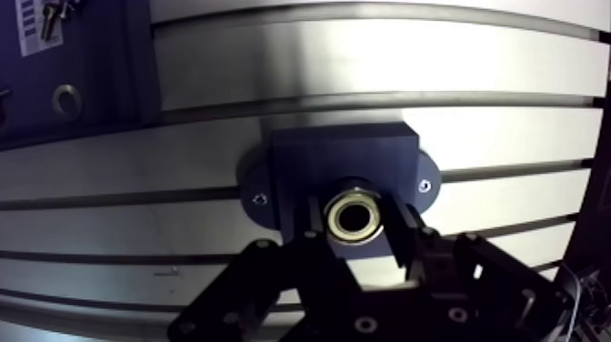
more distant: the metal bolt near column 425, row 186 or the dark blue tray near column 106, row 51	the metal bolt
